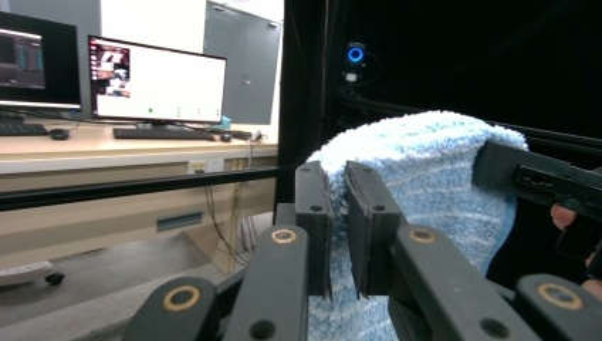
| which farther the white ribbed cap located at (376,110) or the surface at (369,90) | not in frame |
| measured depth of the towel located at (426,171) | 16.1 centimetres |
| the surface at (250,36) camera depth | 411.7 centimetres |
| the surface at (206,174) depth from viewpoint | 109.1 centimetres |
